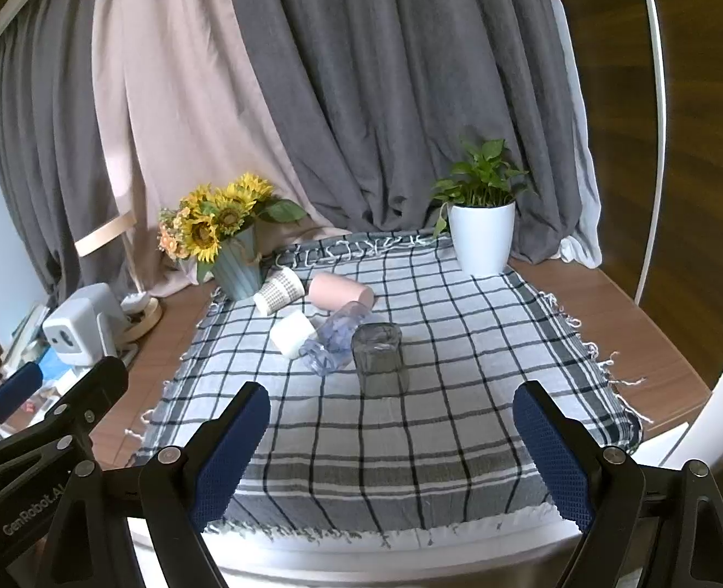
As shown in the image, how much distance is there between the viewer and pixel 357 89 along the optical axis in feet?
2.116

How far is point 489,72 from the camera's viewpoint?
538mm

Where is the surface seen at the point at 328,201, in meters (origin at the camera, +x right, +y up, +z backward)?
(-0.087, 0.238, -0.850)

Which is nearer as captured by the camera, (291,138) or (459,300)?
(459,300)

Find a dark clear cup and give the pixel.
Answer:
[381,366]

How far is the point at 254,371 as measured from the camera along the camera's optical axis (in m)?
0.546

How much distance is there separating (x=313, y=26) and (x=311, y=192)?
0.429 metres

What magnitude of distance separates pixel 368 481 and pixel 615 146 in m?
0.699

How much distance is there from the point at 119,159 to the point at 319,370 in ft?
2.616

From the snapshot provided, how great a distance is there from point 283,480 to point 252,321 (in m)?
0.386

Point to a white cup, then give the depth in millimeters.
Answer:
(293, 335), 532 millimeters

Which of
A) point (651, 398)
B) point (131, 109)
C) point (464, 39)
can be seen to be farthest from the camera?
point (131, 109)

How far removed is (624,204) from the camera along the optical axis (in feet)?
1.585

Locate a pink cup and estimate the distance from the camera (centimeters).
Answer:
[340,292], 61.2 centimeters

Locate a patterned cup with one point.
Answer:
(278, 290)

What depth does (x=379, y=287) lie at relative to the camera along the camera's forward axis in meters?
0.708

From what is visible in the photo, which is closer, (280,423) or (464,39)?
(280,423)

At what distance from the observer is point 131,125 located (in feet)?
2.129

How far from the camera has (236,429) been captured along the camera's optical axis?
8.6 cm

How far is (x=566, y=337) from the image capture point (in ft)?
1.527

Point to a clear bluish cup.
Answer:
(334, 341)

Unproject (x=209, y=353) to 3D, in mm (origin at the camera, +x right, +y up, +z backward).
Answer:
(-301, -115, -610)
